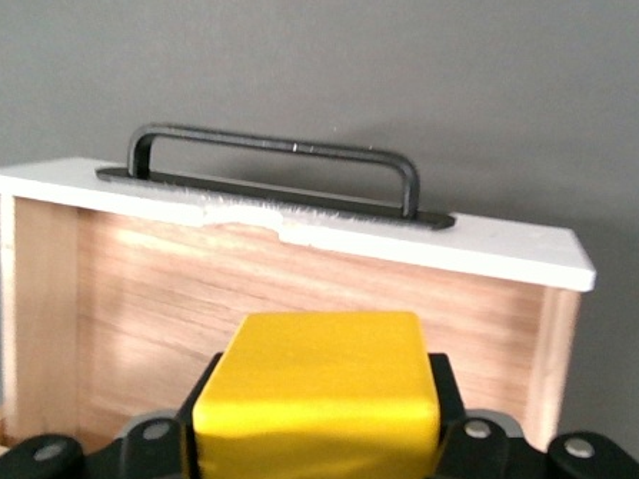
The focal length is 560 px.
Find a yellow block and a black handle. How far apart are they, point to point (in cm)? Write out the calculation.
Yellow block: at (318, 416), depth ≈ 10.8 cm
Black handle: at (140, 145), depth ≈ 31.3 cm
Difference across the image ≈ 13.5 cm
Depth difference = 31.3 - 10.8 = 20.5 cm
Distance = sqrt(difference across the image^2 + depth difference^2) = sqrt(13.5^2 + 20.5^2) = 24.5 cm
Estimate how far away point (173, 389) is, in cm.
36.8
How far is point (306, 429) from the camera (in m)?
0.108
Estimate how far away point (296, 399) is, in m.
0.111
